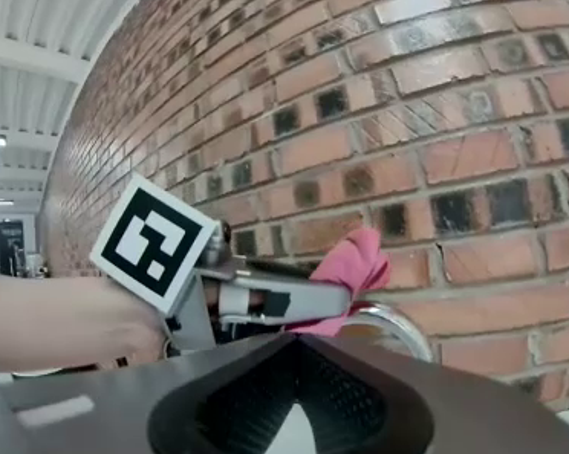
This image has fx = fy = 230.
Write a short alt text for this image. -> Gripper wiping shiny metal by a brick wall
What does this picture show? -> A gripper device with a square black-and-white marker holds a pink cloth against a curved metal fixture in front of a brick wall, with a person's arm at the left.
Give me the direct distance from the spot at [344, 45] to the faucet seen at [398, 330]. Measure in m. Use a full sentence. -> Taking depth into account, the spot at [344, 45] and the faucet seen at [398, 330] are 0.381 m apart.
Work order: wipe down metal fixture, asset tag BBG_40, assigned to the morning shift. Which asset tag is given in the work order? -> BBG_40
